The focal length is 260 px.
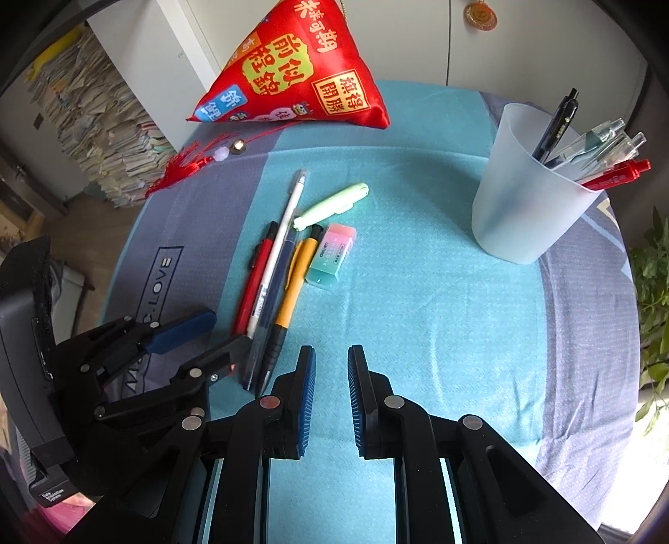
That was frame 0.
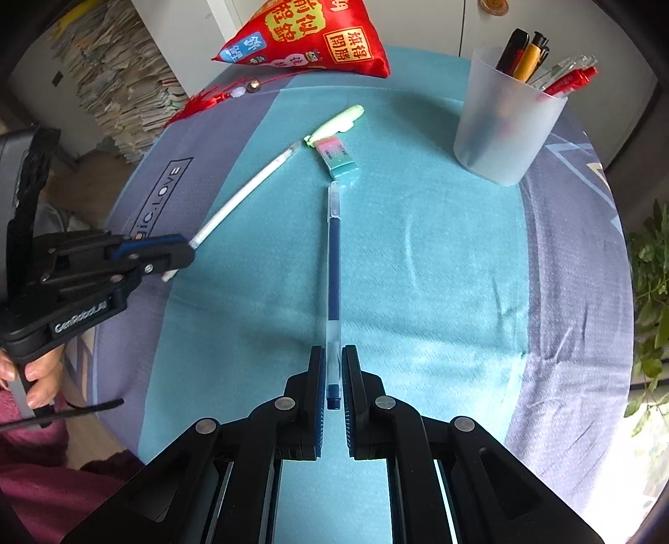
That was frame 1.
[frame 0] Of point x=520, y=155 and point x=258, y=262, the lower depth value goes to point x=520, y=155.
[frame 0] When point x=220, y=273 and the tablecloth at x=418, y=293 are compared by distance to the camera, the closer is the tablecloth at x=418, y=293.
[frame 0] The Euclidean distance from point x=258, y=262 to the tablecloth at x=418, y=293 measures 11.8cm.
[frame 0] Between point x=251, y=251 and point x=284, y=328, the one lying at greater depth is point x=251, y=251.
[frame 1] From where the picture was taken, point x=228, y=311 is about 16.0cm away.
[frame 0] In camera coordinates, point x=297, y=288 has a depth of 17.6cm.
